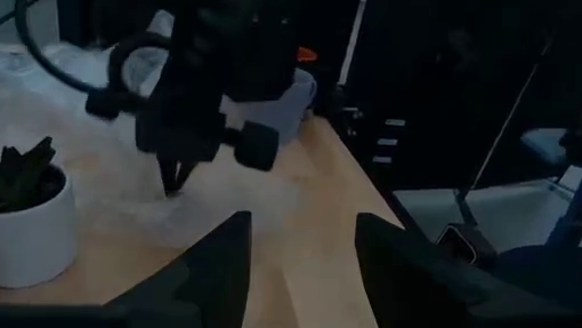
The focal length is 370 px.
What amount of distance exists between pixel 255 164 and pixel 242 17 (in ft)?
0.461

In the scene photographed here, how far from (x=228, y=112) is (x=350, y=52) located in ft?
2.737

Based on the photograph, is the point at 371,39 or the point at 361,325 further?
the point at 371,39

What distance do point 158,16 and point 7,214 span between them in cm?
42.2

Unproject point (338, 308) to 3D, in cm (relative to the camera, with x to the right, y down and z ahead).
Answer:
(4.0, 12.4, 32.1)

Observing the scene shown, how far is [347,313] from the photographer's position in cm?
31.8

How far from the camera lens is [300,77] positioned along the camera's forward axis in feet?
1.809

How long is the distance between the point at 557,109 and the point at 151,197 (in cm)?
195.1

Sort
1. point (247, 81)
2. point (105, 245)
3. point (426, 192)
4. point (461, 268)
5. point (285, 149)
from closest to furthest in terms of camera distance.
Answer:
point (461, 268) < point (247, 81) < point (105, 245) < point (285, 149) < point (426, 192)

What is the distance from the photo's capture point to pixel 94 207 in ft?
1.181

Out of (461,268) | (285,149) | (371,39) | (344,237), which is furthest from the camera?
(371,39)

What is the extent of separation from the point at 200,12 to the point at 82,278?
0.229 m

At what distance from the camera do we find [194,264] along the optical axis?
0.070 m

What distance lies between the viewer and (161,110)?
0.962 ft

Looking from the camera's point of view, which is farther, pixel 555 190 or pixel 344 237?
pixel 555 190

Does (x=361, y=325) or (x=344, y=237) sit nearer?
(x=361, y=325)

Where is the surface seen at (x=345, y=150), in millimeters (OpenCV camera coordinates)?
(83, -21, 584)

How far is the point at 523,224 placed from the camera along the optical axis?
1.867 metres

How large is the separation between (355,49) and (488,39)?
0.574m

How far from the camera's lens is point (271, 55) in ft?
0.862

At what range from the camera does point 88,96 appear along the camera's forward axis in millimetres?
329

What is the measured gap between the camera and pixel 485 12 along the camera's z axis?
1401 millimetres

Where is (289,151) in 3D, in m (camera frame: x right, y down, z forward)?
(-0.003, -0.018, 0.544)
